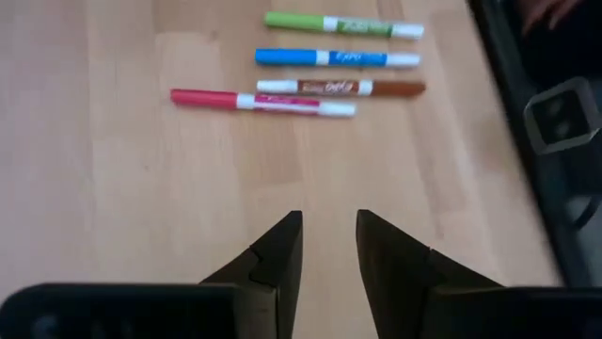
Input: To line up with the blue marker located at [270, 56], should the gripper sidestep left or right?
Output: Left
Input: The red marker located at [229, 100] to the left of the fingertips? Reply YES or NO.
Output: YES
Input: Advancing 20 cm: do the gripper fingertips pass the red marker located at [229, 100]? Reply YES or NO.
Output: YES
